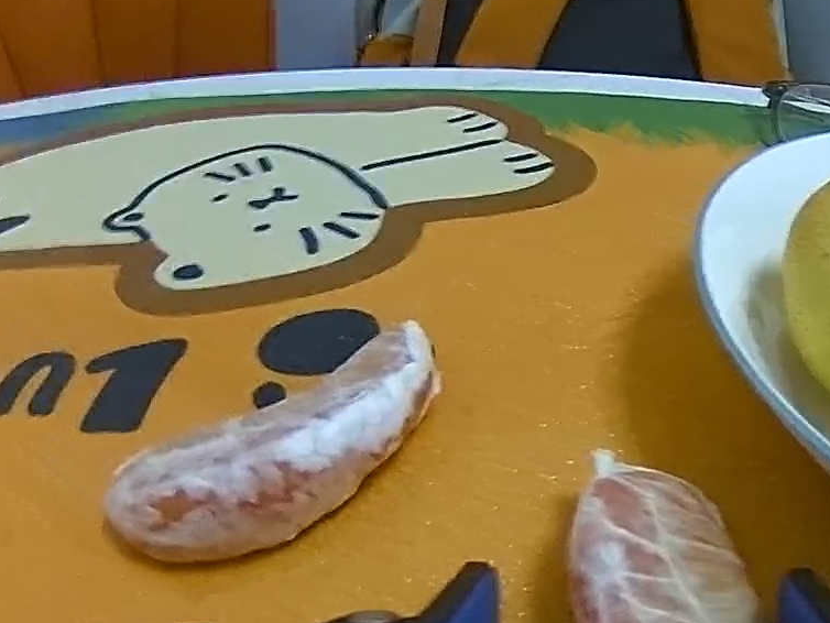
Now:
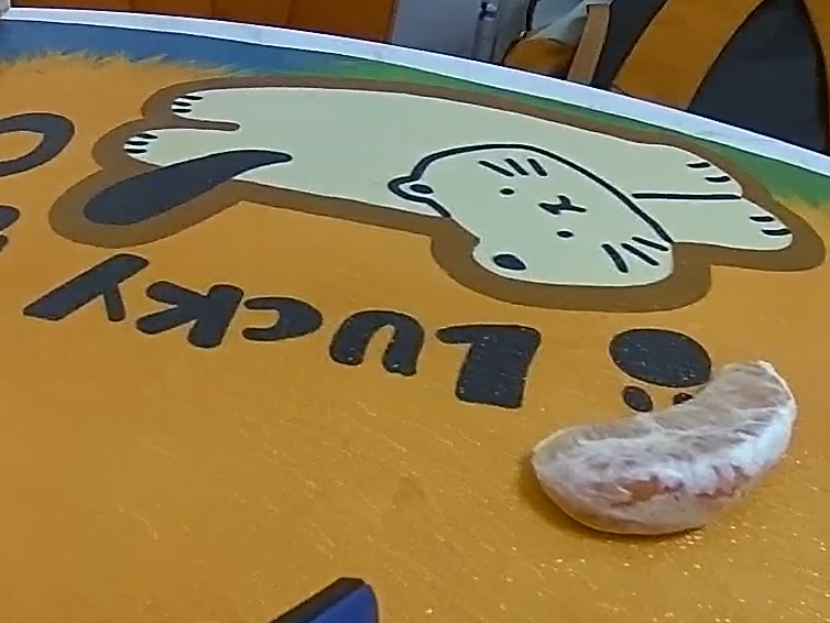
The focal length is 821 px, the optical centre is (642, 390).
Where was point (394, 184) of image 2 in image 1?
[109, 219]
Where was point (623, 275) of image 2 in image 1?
[311, 257]
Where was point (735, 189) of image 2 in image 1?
[498, 133]
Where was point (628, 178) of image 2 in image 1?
[365, 151]
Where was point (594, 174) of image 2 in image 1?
[327, 156]
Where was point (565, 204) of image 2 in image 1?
[277, 195]
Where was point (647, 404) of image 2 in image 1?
[279, 401]
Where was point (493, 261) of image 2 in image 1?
[173, 275]
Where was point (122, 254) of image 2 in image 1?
out of view
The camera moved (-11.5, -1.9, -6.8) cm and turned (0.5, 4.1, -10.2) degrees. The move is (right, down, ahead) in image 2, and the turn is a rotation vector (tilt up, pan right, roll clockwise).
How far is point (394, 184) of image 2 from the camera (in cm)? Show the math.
Match in image 1: (109, 219)
Lens distortion: too large to triangulate
Depth ≈ 32.9 cm
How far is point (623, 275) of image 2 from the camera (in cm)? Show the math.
Match in image 1: (311, 257)
Lens distortion: too large to triangulate
Depth ≈ 32.2 cm
